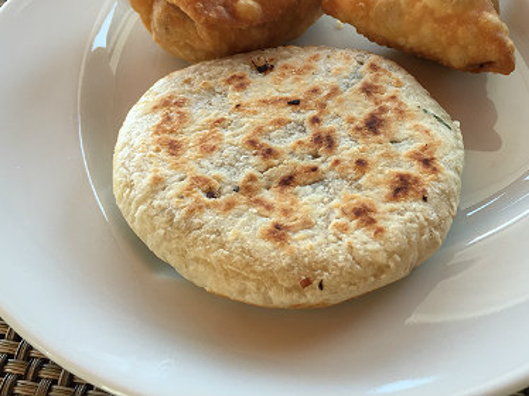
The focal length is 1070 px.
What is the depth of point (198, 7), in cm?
38.4
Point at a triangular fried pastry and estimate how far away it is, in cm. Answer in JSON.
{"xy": [432, 12], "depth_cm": 39.6}
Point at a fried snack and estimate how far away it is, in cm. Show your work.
Pixel: (289, 174)
Opposite edges: (113, 171), (458, 174)
Apparent span = sqrt((458 - 113)**2 + (174 - 171)**2) = 345 px
Real span ~ 11.4 cm
Depth = focal length * real span / apparent span = 1070 * 11.4 / 345 = 35.4 cm
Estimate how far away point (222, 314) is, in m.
0.334
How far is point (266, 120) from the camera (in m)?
0.370
